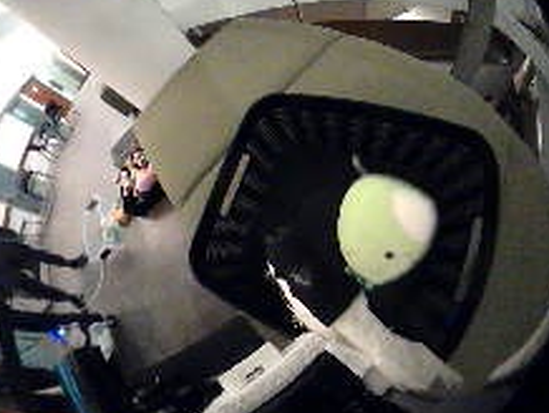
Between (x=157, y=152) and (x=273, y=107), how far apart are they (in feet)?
1.56

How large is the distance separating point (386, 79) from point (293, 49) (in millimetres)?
303

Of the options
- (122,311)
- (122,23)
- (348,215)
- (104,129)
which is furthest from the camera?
(104,129)

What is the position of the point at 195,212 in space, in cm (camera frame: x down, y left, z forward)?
(1.9, 19.5, 44.3)

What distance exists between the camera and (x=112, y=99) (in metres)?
1.26

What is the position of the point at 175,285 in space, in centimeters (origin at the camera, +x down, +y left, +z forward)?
(45.9, 52.8, 92.6)

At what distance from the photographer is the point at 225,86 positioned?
51.5cm

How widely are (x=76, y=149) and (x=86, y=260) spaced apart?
2402 mm

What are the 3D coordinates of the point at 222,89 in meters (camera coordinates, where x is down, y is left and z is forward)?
(-0.374, 0.156, 0.515)

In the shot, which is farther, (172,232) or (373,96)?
(172,232)

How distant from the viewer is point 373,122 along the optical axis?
0.24 metres

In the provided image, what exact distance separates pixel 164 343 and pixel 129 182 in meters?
1.07

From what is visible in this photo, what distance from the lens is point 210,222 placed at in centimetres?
26.9

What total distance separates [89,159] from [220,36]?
2539 millimetres

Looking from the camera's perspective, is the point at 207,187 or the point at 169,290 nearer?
the point at 207,187

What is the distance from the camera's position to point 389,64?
37.2 centimetres

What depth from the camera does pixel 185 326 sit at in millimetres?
852

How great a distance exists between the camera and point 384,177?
21.5 centimetres

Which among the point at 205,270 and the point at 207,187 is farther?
the point at 207,187

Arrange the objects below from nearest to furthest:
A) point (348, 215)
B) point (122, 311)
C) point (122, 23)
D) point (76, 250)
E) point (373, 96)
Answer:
point (348, 215) < point (373, 96) < point (122, 23) < point (122, 311) < point (76, 250)

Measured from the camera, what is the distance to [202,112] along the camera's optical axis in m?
0.52

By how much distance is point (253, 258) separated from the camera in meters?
0.36

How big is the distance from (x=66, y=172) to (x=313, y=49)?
4008mm
